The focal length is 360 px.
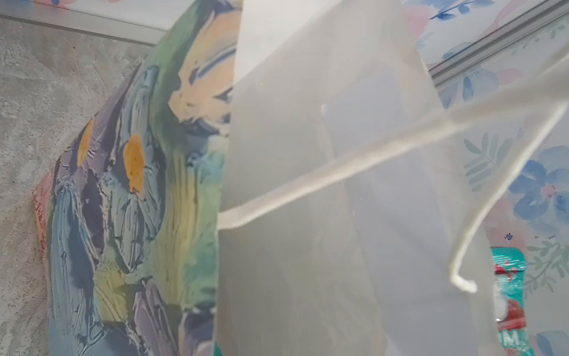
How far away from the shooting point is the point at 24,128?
28.9 cm

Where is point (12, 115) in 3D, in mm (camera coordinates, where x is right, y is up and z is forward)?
(-244, 54, 285)

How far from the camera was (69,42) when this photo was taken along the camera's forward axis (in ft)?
1.144

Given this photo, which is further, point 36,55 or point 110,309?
point 36,55

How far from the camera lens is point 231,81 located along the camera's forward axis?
0.087 metres

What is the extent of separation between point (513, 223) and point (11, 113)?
87.8 centimetres

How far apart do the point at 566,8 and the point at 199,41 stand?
85.7 centimetres

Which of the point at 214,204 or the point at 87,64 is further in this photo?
the point at 87,64

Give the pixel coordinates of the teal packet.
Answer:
[510, 312]

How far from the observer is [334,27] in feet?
0.579

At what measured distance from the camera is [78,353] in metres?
0.150

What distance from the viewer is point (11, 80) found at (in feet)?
0.966

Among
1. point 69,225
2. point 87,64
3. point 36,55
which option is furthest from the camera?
point 87,64

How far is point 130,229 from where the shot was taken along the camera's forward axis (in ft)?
0.355

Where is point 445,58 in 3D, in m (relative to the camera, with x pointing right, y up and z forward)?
(0.312, 0.223, 0.867)

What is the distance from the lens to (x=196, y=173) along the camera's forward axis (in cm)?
8.4

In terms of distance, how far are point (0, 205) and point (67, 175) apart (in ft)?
0.518
